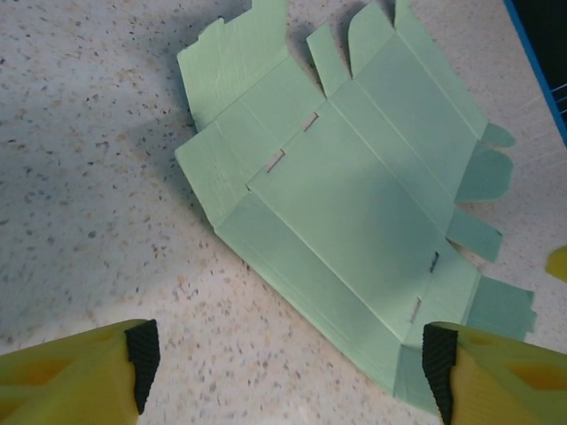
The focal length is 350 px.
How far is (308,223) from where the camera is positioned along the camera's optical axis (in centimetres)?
21.5

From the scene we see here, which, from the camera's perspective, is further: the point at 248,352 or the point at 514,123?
the point at 514,123

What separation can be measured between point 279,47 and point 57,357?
0.221 m

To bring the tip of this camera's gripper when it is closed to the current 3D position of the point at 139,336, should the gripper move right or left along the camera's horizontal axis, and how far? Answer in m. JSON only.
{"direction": "left", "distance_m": 0.036}

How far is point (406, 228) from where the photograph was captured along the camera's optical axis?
0.860 feet

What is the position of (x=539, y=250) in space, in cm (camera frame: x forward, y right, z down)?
(36.6, 27.6, 4.1)

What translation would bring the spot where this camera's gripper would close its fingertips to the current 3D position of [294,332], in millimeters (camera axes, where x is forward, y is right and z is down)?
(98, 5, 33)

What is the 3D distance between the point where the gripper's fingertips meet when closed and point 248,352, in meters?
0.092

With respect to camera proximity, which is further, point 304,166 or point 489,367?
point 304,166

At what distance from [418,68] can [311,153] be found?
181mm

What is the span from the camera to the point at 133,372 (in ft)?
0.264

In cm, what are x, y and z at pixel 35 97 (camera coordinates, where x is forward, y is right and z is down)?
(15.4, -11.2, -5.2)

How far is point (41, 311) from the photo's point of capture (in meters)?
0.136

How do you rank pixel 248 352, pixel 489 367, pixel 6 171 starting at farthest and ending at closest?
pixel 248 352 > pixel 6 171 > pixel 489 367

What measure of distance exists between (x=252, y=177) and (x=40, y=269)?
0.368 feet

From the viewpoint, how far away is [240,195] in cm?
19.2

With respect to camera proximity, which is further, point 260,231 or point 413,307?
point 413,307

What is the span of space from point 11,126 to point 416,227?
0.257 meters

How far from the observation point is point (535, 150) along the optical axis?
0.427 m

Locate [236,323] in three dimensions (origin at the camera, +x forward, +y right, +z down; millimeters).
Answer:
(176, -24, 57)

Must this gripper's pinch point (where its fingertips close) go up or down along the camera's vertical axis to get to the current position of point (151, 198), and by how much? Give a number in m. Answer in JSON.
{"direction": "up", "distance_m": 0.041}

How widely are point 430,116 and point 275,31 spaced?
0.177 metres

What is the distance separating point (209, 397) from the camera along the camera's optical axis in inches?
6.30

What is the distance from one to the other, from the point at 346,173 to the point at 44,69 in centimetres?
18.2

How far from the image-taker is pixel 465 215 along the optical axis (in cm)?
30.4

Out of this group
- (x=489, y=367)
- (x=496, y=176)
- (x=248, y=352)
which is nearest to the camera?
(x=489, y=367)

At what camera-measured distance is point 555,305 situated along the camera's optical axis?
1.158 ft
